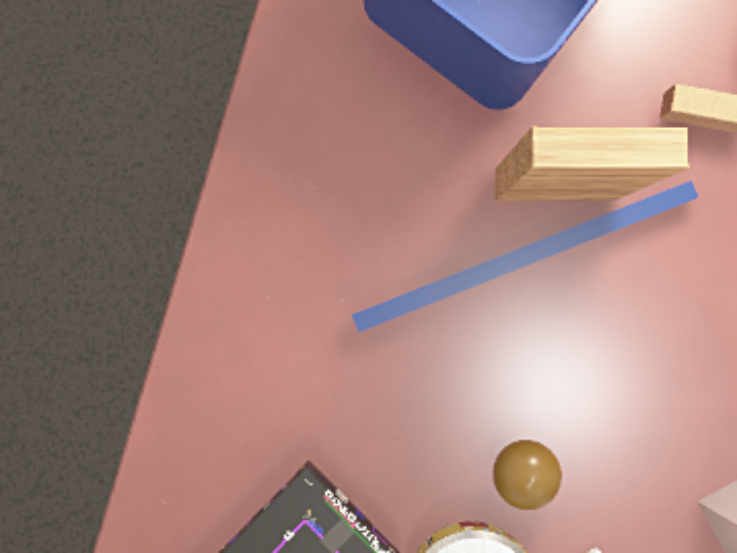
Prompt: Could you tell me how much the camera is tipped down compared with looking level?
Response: about 88 deg

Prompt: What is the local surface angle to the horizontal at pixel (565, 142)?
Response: about 0 deg

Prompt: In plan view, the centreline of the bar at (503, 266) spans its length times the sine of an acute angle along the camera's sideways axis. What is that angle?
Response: about 73 deg

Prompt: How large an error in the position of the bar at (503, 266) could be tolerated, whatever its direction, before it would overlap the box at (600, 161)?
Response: about 0.6 cm

